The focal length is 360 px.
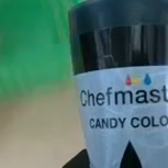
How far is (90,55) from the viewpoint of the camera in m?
0.076

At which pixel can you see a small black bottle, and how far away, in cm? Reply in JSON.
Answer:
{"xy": [136, 112], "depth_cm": 7.2}

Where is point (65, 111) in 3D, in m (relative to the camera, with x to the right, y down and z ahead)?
(-0.011, 0.017, 0.225)

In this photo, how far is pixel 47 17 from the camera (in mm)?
216

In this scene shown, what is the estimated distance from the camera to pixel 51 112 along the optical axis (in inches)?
8.81

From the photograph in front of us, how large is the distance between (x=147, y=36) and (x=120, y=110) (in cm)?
1.6

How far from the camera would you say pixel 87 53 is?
0.077 m

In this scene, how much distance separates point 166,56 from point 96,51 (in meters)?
0.015

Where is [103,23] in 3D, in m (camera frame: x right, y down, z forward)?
(0.004, -0.012, 0.073)

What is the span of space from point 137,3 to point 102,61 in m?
0.014

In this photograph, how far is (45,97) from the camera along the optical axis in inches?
8.98

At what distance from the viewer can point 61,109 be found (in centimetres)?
22.5

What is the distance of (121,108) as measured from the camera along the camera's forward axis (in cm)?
7.3

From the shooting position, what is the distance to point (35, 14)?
0.217 metres
